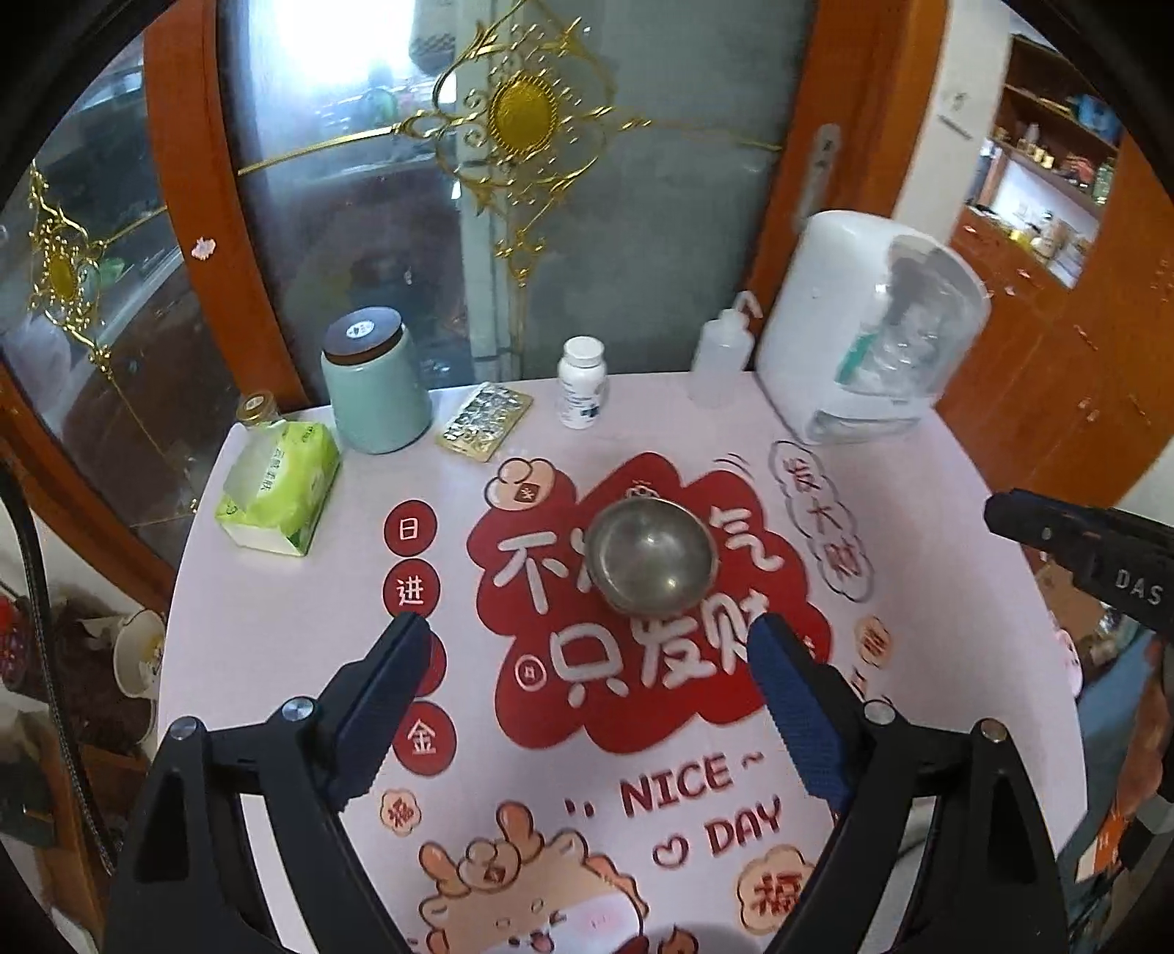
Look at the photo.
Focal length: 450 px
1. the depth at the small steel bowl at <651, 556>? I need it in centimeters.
approx. 39.0 centimeters
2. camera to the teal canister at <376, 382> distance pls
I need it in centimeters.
approx. 40.1 centimeters
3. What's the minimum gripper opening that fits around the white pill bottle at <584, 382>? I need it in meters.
approx. 0.049 meters
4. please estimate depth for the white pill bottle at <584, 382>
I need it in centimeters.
approx. 45.9 centimeters
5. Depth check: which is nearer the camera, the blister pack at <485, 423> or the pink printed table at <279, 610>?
the pink printed table
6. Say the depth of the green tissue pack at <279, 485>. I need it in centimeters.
approx. 37.1 centimeters
